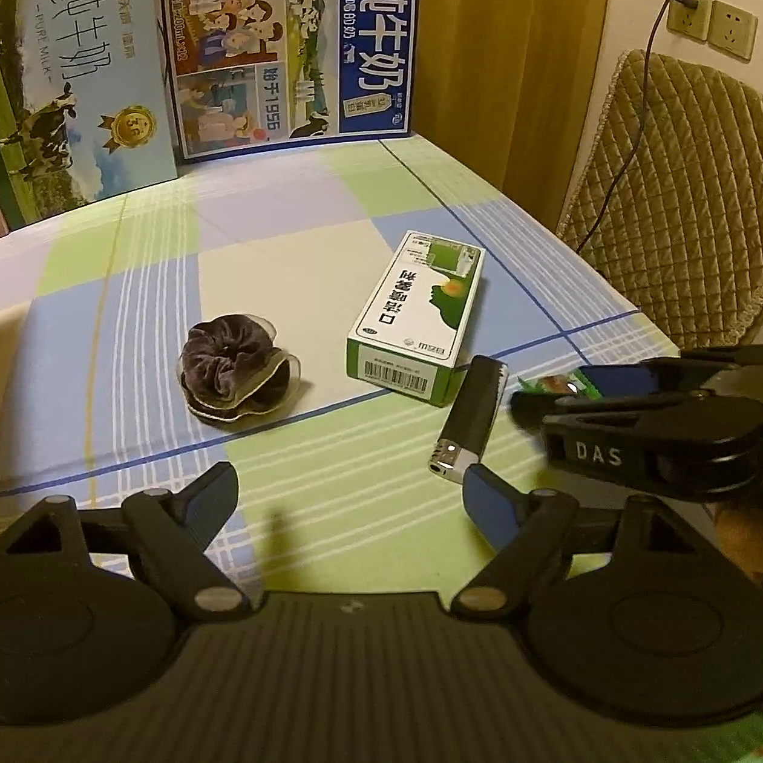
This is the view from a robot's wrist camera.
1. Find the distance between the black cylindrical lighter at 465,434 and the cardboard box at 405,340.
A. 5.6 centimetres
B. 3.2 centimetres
A.
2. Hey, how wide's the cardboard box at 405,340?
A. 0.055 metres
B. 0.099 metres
A.
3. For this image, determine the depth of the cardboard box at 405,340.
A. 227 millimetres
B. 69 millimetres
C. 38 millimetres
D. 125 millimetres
A.
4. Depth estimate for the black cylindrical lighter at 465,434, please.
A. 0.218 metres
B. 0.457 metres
A.
